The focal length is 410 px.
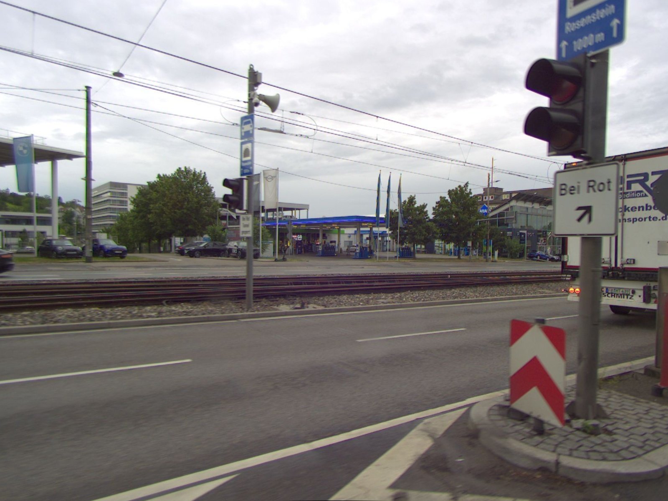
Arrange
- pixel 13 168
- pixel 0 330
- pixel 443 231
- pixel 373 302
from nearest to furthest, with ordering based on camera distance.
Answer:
pixel 0 330, pixel 373 302, pixel 13 168, pixel 443 231

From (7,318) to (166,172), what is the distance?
59132mm

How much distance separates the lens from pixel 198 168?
58113 millimetres

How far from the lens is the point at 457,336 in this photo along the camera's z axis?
316 inches

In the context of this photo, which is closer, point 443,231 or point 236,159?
point 236,159

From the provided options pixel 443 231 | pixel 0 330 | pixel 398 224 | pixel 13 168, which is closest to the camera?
pixel 0 330

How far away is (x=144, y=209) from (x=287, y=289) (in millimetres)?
53822

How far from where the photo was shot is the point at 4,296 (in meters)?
9.96

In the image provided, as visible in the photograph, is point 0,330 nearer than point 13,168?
Yes

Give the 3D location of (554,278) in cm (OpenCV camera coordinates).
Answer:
(574, 69, 1061)

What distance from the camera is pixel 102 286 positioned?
487 inches

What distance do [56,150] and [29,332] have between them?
37008 millimetres

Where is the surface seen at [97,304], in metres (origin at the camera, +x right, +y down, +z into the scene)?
(-5.84, 1.29, 10.22)

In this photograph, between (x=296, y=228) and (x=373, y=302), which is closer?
(x=373, y=302)

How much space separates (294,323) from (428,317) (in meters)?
3.48

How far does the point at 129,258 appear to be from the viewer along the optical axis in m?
29.9

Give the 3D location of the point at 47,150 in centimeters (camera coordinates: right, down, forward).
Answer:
(-2576, -860, 3730)

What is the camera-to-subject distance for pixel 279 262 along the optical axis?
33299 millimetres

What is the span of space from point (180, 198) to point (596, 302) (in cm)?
5311

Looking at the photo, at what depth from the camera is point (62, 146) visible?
36999mm

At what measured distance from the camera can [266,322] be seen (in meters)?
9.04

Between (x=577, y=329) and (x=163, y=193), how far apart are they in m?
60.0

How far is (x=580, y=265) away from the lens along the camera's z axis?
9.98 metres
